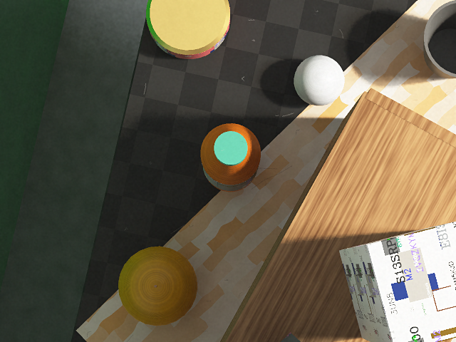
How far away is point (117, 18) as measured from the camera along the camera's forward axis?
2.048 metres

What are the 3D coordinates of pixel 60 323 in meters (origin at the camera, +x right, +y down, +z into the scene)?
(-0.265, 0.241, 2.009)

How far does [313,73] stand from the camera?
1.259 metres

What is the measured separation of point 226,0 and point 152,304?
315 millimetres

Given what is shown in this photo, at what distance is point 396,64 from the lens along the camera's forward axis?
131.0 centimetres

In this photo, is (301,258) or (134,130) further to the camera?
(134,130)

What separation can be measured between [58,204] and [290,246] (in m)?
0.994

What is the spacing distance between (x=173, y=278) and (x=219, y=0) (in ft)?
0.935

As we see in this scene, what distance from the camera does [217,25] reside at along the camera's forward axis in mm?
1278

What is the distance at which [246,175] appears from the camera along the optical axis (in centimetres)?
117.5

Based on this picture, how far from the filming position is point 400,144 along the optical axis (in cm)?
109.1

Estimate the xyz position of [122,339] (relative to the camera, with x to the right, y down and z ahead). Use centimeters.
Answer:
(-10.7, 17.1, 128.7)

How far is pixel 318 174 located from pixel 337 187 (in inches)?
0.77

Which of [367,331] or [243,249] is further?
[243,249]

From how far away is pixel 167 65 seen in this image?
131.0 centimetres

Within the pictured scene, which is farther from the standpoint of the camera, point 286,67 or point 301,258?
point 286,67

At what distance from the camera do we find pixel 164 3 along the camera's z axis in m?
1.280
